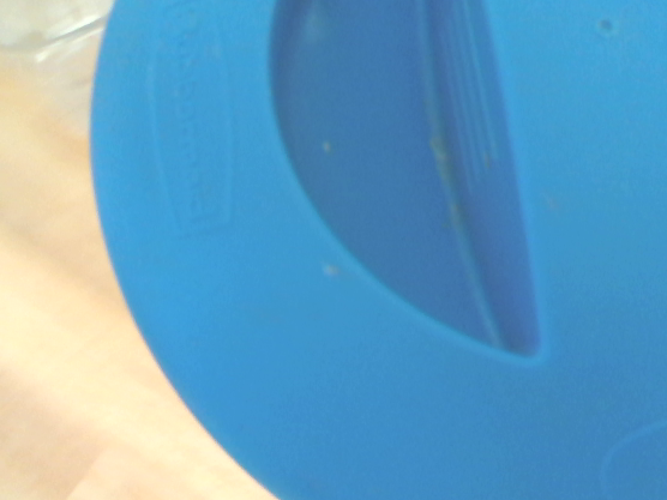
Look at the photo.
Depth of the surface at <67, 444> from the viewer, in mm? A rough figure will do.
~377 mm.
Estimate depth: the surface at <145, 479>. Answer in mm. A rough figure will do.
~378 mm.
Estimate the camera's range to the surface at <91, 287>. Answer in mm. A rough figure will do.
~389 mm.
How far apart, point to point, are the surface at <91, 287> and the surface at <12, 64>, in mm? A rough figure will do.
~132 mm.
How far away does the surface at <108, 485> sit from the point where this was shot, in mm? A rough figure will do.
~377 mm.
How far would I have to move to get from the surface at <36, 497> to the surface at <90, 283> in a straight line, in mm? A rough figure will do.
~111 mm.
